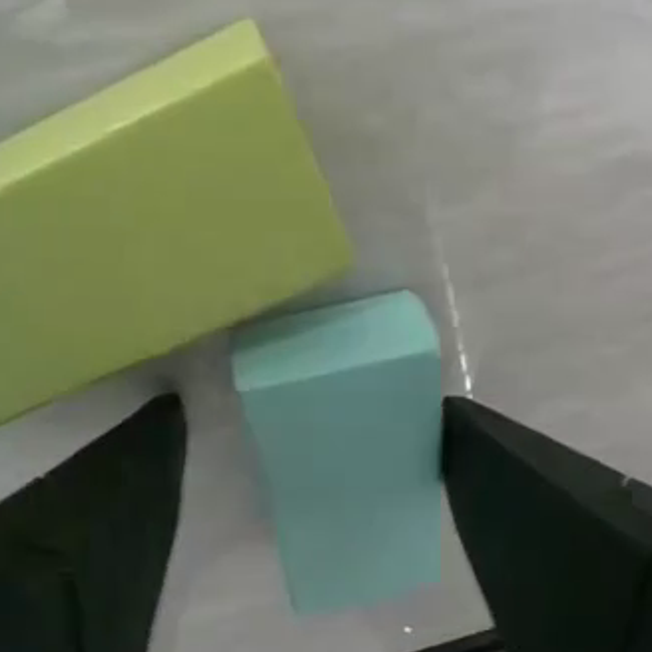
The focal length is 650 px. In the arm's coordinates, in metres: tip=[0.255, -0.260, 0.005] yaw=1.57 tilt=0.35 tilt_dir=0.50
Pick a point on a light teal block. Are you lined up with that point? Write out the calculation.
Light teal block: pixel (343, 441)
Where the gripper would land: (314, 421)
Gap right in the picture ≈ 0.001 m
Gap up in the picture ≈ 0.011 m, ignoring height (the point only appears below the landing spot because of the viewpoint)
Picture right, in the arm's axes = (cos(yaw), sin(yaw)) = (cos(1.57), sin(1.57)) = (0.001, 1.000)
Picture up, in the arm's axes = (-sin(yaw), cos(yaw)) = (-1.000, 0.001)
Move = gap right · picture right + gap up · picture up = 0.001 · (0.001, 1.000) + 0.011 · (-1.000, 0.001) = (-0.011, 0.001) m
Goal = tip + move = (0.255, -0.260) + (-0.011, 0.001) = (0.244, -0.259) m
Length of the move = √((-0.011)² + 0.001²) = 0.011 m
Lined up (within 0.02 m)? 0.011 < 0.02, so yes
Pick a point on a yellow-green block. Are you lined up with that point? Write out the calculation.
Yellow-green block: pixel (70, 254)
Where the gripper would land: (314, 421)
Gap right in the picture ≈ -0.032 m
Gap up in the picture ≈ 0.043 m
Picture right, in the arm's axes = (cos(yaw), sin(yaw)) = (cos(1.57), sin(1.57)) = (0.001, 1.000)
Picture up, in the arm's axes = (-sin(yaw), cos(yaw)) = (-1.000, 0.001)
Move = gap right · picture right + gap up · picture up = -0.032 · (0.001, 1.000) + 0.043 · (-1.000, 0.001) = (-0.043, -0.032) m
Goal = tip + move = (0.255, -0.260) + (-0.043, -0.032) = (0.212, -0.292) m
Length of the move = √((-0.043)² + (-0.032)²) = 0.054 m
Lined up (within 0.02 m)? 0.054 ≥ 0.02, so no
